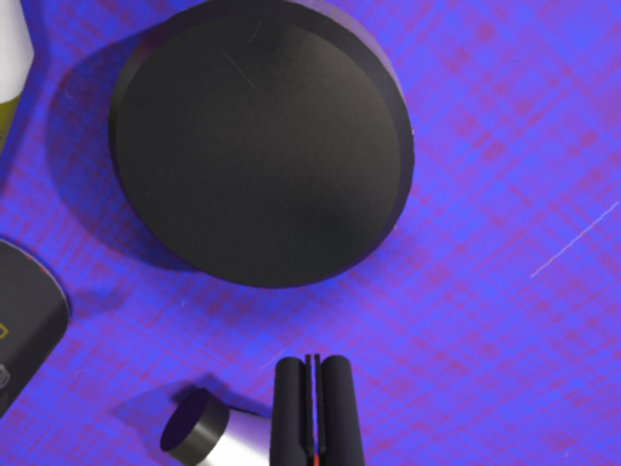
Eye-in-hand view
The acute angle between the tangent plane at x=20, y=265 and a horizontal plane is 90°.
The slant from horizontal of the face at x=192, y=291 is 0°.
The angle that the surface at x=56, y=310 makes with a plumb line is 0°.
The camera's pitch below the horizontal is 59°.
